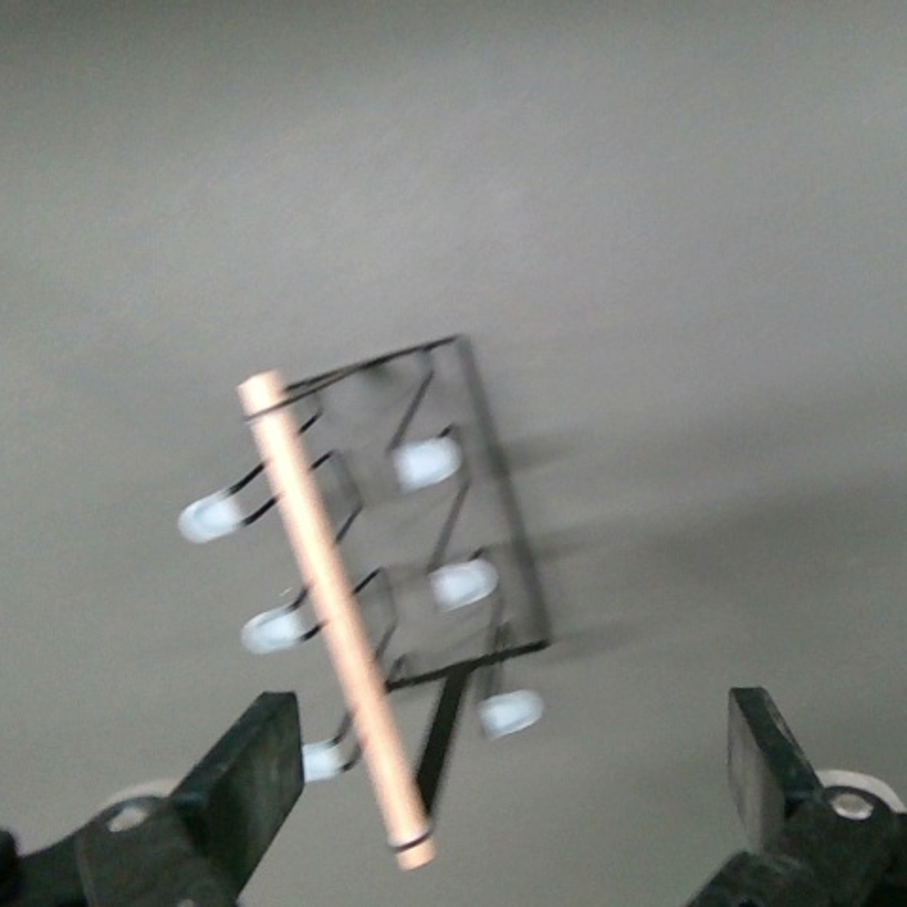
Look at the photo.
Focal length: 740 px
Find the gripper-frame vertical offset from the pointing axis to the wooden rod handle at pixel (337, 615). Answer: Move 2.1 cm down.
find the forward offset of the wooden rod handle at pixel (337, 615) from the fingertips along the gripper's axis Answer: Looks like 16.4 cm.
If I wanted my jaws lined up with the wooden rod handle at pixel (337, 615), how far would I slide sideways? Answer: Roughly 9.2 cm to the left.
